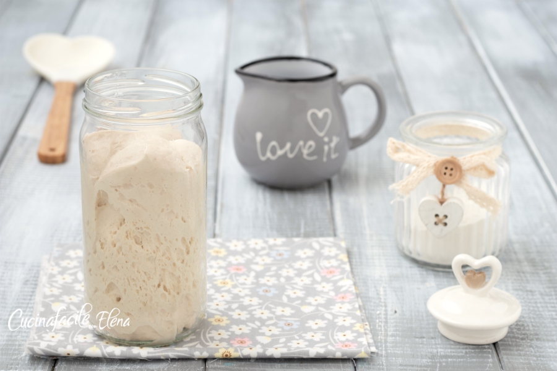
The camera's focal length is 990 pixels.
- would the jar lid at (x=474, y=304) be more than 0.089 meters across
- nope
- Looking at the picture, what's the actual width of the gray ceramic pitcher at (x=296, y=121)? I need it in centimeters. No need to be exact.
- 12 centimeters wide.
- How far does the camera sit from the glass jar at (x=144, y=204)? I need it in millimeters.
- Its depth is about 576 millimeters.
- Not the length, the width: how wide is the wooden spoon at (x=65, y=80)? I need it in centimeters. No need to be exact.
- Best guess: 8 centimeters.
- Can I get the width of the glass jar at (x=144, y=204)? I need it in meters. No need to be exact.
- About 0.07 meters across.
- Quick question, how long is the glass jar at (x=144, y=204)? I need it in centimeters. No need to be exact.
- 17 centimeters, roughly.
